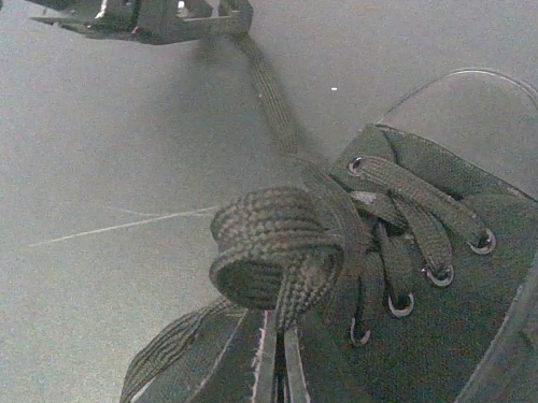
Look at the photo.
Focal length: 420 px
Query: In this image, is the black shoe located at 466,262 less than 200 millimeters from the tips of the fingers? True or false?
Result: True.
